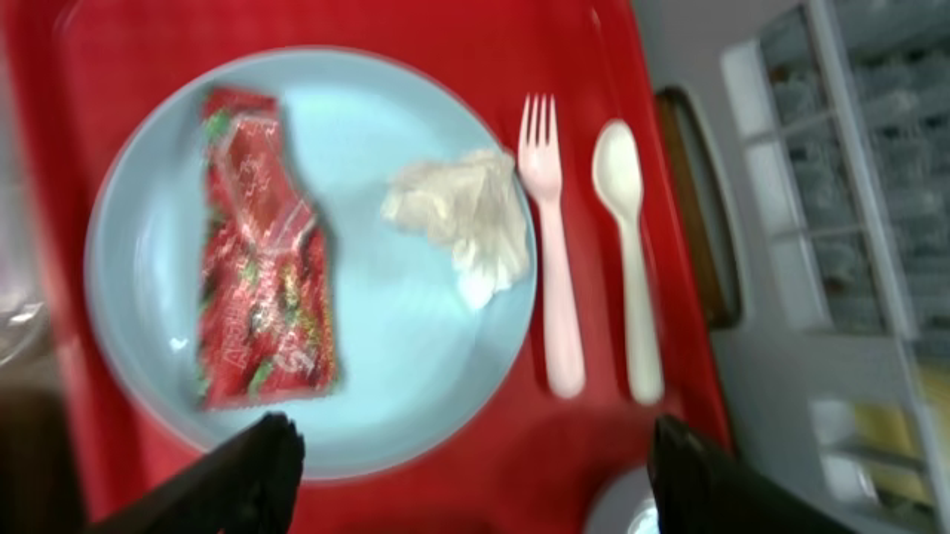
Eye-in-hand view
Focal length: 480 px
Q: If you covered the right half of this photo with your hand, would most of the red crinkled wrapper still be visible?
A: yes
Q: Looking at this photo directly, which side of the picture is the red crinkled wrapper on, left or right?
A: left
